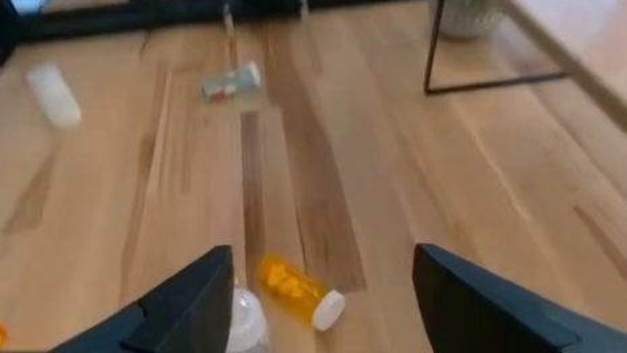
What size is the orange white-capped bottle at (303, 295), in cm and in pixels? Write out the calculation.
True size: about 6.6 cm
Endpoints: (259, 269), (337, 316)
Size in the image = sqrt((337 - 259)^2 + (316 - 269)^2) = 91 px
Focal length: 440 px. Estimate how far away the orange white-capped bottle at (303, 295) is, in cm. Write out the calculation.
Depth = focal length * true size / size in the image = 440 * 6.6 / 91 = 31.9 cm
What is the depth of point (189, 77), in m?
0.52
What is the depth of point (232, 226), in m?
0.36
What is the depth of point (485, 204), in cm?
35.4
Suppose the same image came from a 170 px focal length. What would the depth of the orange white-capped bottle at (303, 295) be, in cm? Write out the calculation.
Depth = focal length * true size / size in the image = 170 * 6.6 / 91 = 12.3 cm
